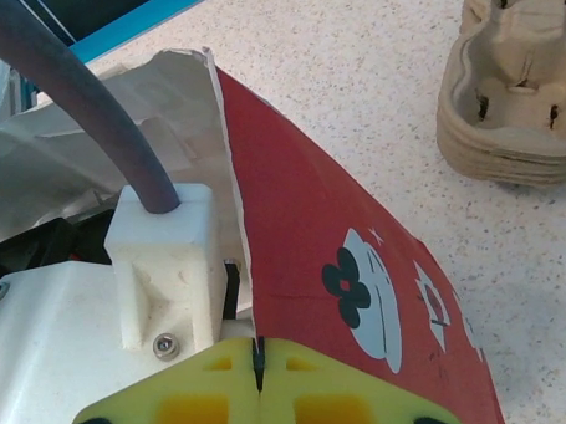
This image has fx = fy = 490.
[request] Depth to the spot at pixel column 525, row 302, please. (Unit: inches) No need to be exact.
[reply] I'd say 14 inches.
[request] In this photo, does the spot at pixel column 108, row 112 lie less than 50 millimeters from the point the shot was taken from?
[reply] no
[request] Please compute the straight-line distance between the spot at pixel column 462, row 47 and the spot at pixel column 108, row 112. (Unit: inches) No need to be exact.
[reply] ~13 inches
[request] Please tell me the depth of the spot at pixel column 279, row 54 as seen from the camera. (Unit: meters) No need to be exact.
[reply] The spot at pixel column 279, row 54 sits about 0.53 meters away.
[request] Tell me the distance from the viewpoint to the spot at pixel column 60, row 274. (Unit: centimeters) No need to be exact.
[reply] 13 centimeters from the camera.
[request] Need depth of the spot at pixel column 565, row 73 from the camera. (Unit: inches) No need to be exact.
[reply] I'd say 14 inches.
